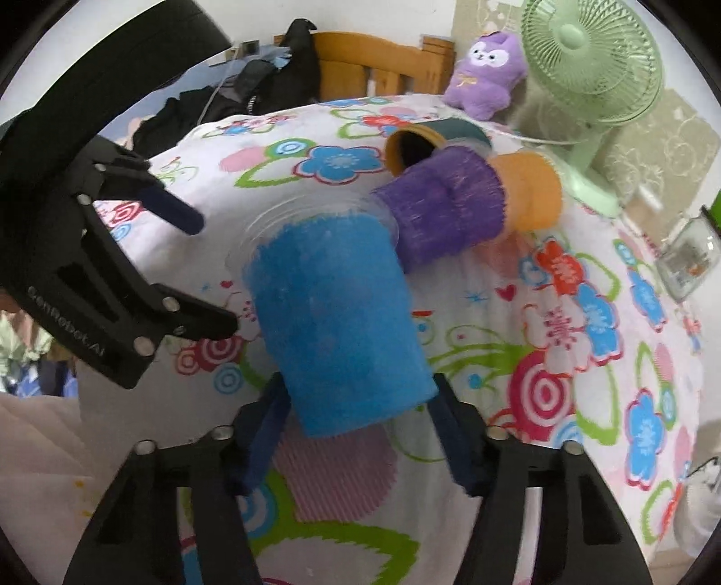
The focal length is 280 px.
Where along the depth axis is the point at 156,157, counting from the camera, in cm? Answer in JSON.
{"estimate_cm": 27.1}

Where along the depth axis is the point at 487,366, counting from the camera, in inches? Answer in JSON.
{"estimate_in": 5.5}

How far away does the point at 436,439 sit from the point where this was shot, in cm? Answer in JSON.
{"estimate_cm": 11.8}

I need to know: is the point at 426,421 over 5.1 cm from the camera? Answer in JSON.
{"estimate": true}

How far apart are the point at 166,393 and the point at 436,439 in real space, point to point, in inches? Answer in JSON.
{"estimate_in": 5.6}

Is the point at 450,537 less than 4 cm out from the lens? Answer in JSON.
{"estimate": false}

